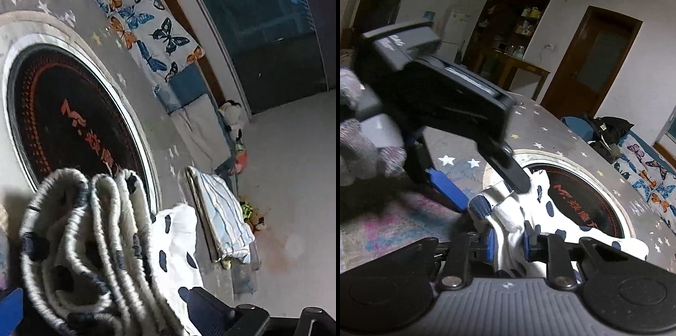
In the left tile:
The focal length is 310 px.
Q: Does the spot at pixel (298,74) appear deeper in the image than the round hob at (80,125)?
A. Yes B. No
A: A.
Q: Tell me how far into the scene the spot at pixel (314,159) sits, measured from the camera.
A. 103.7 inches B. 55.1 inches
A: A.
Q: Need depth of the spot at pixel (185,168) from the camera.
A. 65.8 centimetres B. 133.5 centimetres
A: A.
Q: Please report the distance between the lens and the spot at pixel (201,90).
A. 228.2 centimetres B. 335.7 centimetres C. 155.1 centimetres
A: A.
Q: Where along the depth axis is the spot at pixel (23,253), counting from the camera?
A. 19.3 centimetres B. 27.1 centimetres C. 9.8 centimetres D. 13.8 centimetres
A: D.
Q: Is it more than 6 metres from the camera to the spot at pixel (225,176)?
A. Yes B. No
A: B.
